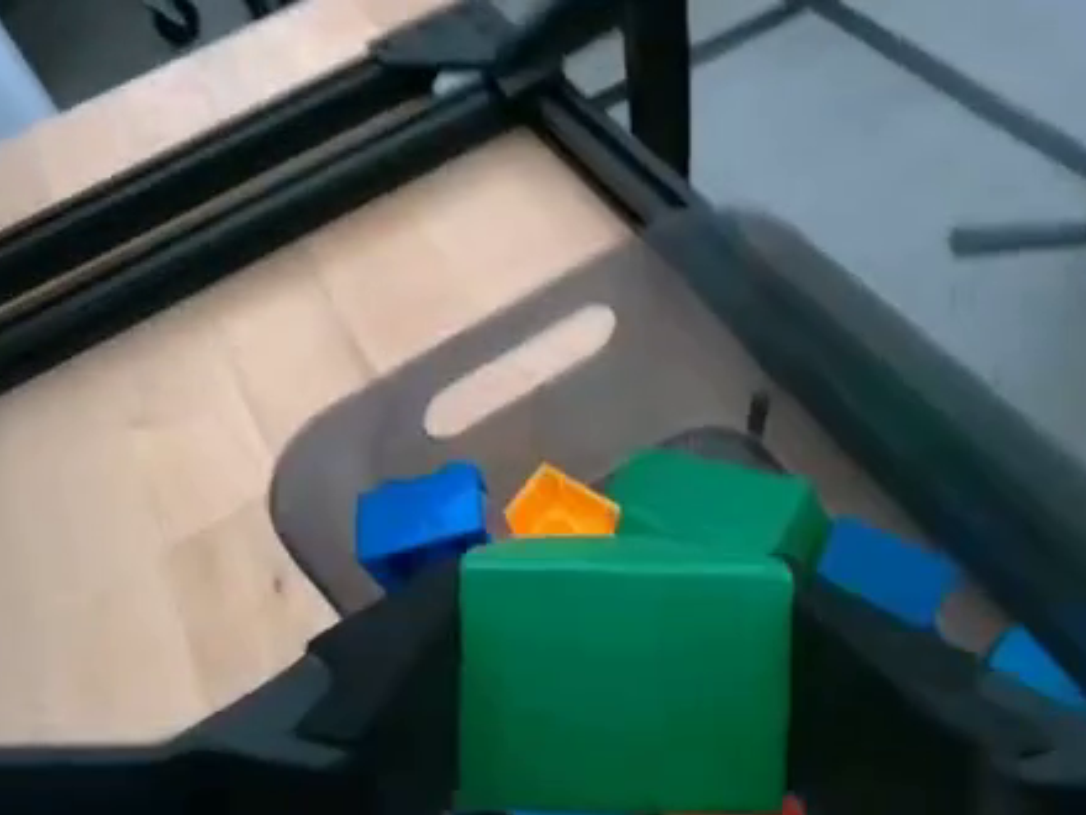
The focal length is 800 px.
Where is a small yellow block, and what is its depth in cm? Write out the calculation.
Pixel: (559, 507)
Edges: (512, 500), (608, 500)
Span in pixels = 608 − 512 = 96 px
Real span ≈ 2.5 cm
Distance from the camera = focal length × real span / span in pixels = 800 × 2.5 / 96 = 20.8 cm
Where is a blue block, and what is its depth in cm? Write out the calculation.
Pixel: (877, 566)
Edges: (827, 541), (944, 599)
Span in pixels = √((944 − 827)² + (599 − 541)²) = 131 px
Real span ≈ 3.0 cm
Distance from the camera = focal length × real span / span in pixels = 800 × 3.0 / 131 = 18.3 cm
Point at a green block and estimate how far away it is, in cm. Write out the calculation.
Pixel: (689, 497)
Edges: (608, 484), (828, 525)
Span in pixels = √((828 − 608)² + (525 − 484)²) = 224 px
Real span ≈ 6.0 cm
Distance from the camera = focal length × real span / span in pixels = 800 × 6.0 / 224 = 21.4 cm
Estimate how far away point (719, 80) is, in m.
1.58
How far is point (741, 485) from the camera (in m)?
0.21
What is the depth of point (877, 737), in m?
0.07
